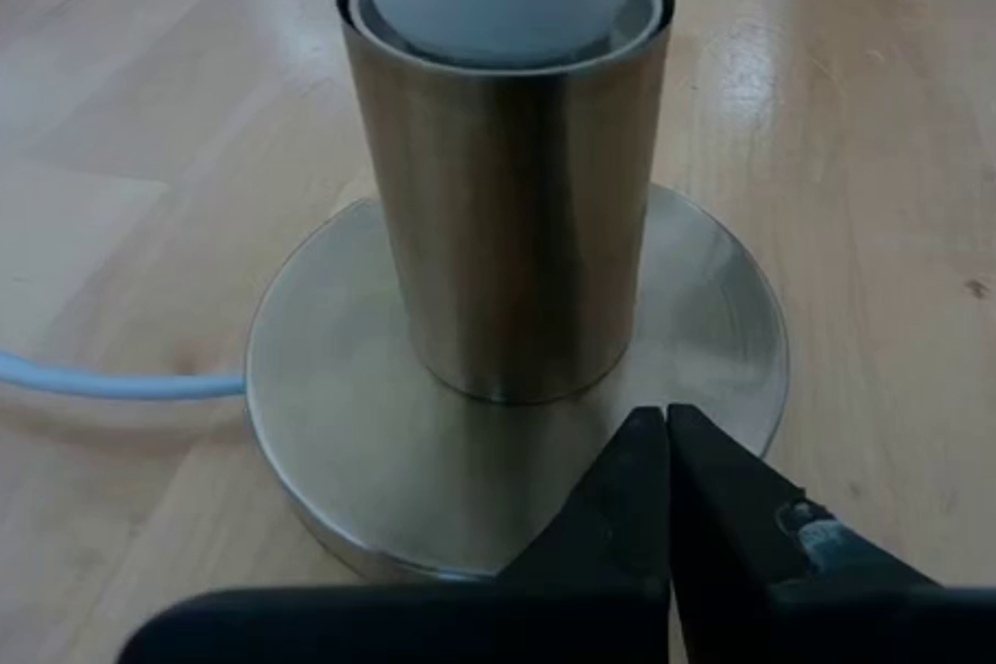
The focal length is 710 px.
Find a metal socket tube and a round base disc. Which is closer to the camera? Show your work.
Metal socket tube: at (512, 149), depth ≈ 8.4 cm
Round base disc: at (429, 475), depth ≈ 11.5 cm
Depths: 8.4 < 11.5
Closer: metal socket tube
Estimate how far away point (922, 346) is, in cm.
15.5
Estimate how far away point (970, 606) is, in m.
0.036
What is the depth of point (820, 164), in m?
0.196
